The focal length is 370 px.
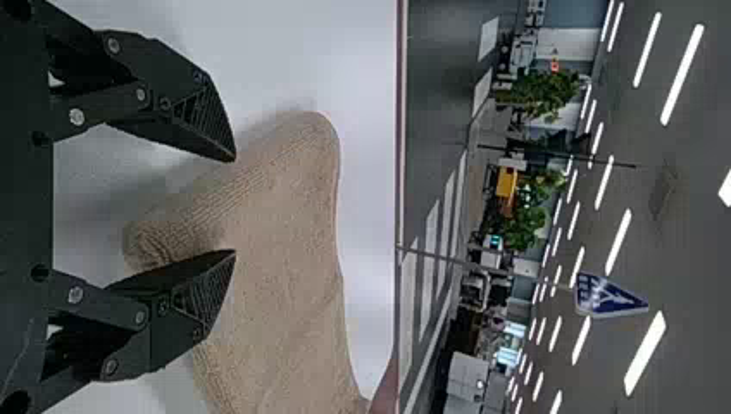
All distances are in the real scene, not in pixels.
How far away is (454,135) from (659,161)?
9.435 ft

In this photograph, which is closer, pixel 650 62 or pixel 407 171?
pixel 407 171

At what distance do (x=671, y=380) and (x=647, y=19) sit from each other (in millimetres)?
7106

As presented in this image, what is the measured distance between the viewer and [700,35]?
4.596 meters

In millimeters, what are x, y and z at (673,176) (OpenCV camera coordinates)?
(3830, -357, 4600)

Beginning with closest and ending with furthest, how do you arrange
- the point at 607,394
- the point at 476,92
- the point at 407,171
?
the point at 407,171 < the point at 607,394 < the point at 476,92

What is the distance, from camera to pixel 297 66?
29.5 cm

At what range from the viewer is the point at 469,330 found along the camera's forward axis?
28.525 ft

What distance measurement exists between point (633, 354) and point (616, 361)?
48.1 centimetres

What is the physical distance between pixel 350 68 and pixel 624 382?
226.38 inches

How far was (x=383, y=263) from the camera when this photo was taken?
0.571 meters

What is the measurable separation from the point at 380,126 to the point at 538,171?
12.334m

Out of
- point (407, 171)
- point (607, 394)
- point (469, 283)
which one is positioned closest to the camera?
point (407, 171)

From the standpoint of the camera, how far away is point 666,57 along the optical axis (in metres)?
5.752

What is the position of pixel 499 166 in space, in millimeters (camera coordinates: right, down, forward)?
(3558, -1040, 9946)

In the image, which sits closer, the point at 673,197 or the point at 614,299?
the point at 614,299

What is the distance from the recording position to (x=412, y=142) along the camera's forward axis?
363.8 cm

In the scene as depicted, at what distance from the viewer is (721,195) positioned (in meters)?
3.312

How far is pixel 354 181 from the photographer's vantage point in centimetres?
42.6

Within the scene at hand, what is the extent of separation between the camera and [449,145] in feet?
16.883

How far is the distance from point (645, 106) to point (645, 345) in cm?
420.3

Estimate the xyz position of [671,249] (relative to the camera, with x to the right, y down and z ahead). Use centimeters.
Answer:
(348.6, 50.0, 421.1)

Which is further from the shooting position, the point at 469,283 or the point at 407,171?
the point at 469,283
